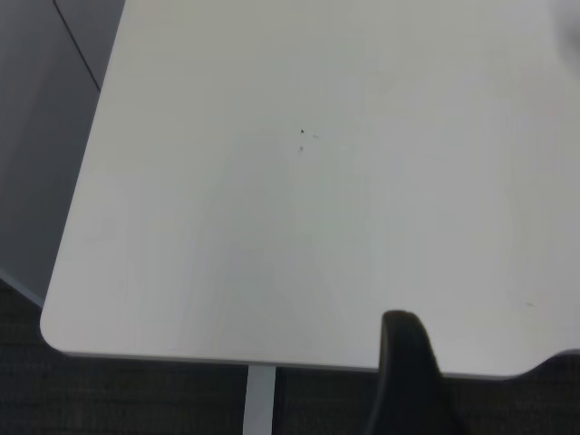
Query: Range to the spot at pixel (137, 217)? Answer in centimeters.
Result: 53.3 cm
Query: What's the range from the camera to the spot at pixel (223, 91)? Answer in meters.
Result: 0.597 m
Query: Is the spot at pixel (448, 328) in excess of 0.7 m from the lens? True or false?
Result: false
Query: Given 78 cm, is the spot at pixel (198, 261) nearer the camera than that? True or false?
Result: true
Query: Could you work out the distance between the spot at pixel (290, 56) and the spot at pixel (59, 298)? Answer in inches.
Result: 13.6 in
